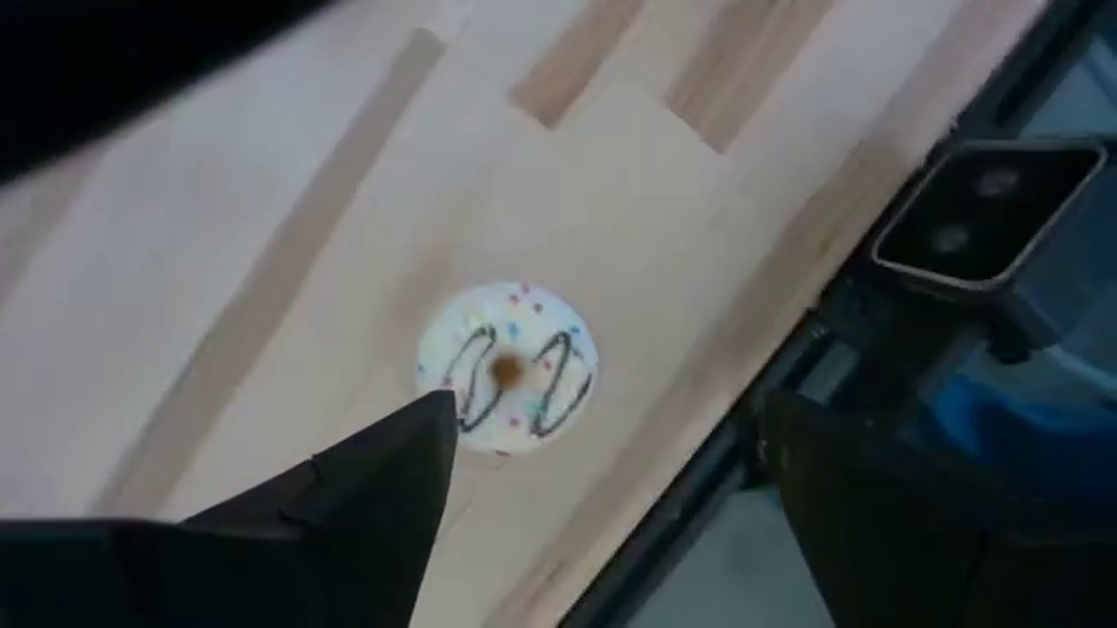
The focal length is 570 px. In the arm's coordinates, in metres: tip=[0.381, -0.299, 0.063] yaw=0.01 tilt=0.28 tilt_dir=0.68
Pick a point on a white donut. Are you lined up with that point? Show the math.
White donut: pixel (507, 321)
Going straight down, the gripper lands at: (552, 347)
Offset right in the picture ≈ -0.014 m
Offset up in the picture ≈ 0.008 m
Picture right, in the arm's axes = (cos(yaw), sin(yaw)) = (cos(0.01), sin(0.01)) = (1.000, 0.010)
Picture up, in the arm's axes = (-sin(yaw), cos(yaw)) = (-0.010, 1.000)
Move = offset right × picture right + offset up × picture up = -0.014 × (1.000, 0.010) + 0.008 × (-0.010, 1.000) = (-0.014, 0.008) m
Target = tip + move = (0.381, -0.299) + (-0.014, 0.008) = (0.367, -0.291) m
Distance to move = √((-0.014)² + 0.008²) = 0.016 m
Lined up (within 0.02 m)? 0.016 < 0.02, so yes
